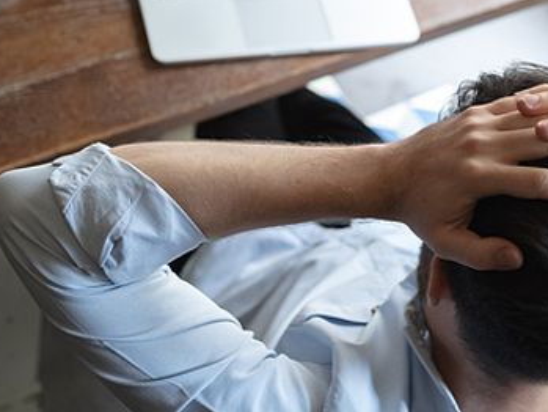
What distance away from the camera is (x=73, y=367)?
203 cm

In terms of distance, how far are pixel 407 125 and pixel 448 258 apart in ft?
2.92

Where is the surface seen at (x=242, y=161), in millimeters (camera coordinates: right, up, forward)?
(-25, 36, 1005)

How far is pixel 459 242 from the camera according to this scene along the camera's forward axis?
883mm

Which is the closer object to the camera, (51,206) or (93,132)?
(51,206)

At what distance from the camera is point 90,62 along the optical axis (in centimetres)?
143

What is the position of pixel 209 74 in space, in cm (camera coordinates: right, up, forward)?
(-7, 15, 144)

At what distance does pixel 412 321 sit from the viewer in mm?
1079

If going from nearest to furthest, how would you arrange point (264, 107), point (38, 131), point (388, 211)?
point (388, 211) < point (38, 131) < point (264, 107)

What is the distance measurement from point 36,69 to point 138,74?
0.11 m

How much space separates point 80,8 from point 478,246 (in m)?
0.75

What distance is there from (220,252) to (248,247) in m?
0.03

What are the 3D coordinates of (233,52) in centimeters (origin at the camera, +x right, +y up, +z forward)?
(-5, 18, 145)

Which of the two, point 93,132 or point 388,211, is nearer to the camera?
point 388,211

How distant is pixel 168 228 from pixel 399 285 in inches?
11.1

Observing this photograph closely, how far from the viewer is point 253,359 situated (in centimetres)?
103

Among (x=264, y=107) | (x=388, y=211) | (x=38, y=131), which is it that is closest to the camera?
(x=388, y=211)

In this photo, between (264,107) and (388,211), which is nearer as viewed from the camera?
(388,211)

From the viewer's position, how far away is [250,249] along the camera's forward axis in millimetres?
1416

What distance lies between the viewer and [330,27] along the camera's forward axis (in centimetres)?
150

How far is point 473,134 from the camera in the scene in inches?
35.9

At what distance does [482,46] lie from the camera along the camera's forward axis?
2513mm

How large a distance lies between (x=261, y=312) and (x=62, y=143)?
0.92ft
